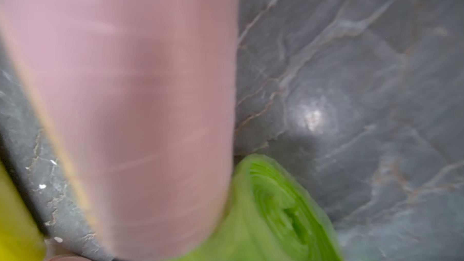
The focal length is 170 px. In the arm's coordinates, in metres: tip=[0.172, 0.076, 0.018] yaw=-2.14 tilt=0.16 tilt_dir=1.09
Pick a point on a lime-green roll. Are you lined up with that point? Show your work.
Lime-green roll: pixel (16, 232)
Where the gripper would land: (221, 226)
Gap right in the image ≈ -0.131 m
Gap up in the image ≈ -0.008 m
Image right, in the arm's axes = (cos(yaw), sin(yaw)) = (cos(-2.14), sin(-2.14)) = (-0.539, -0.842)
Image up, in the arm's axes = (-sin(yaw), cos(yaw)) = (0.842, -0.539)
Move = gap right × image right + gap up × image up = -0.131 × (-0.539, -0.842) + (-0.008) × (0.842, -0.539) = (0.064, 0.115) m
Target = tip + move = (0.172, 0.076) + (0.064, 0.115) = (0.236, 0.191) m
Length of the move = √(0.064² + 0.115²) = 0.132 m
Lined up (within 0.02 m)? 0.132 ≥ 0.02, so no
